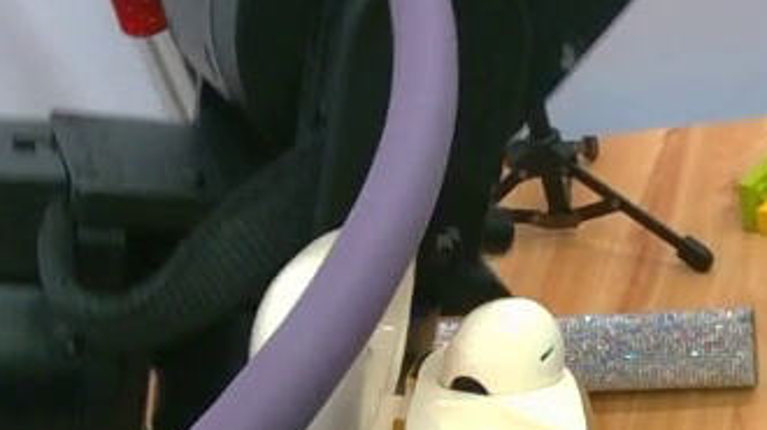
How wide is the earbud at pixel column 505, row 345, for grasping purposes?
Roughly 0.014 m.

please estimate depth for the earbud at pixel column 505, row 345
Roughly 0.124 m from the viewpoint.

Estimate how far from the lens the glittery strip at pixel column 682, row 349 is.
0.485 m from the camera.

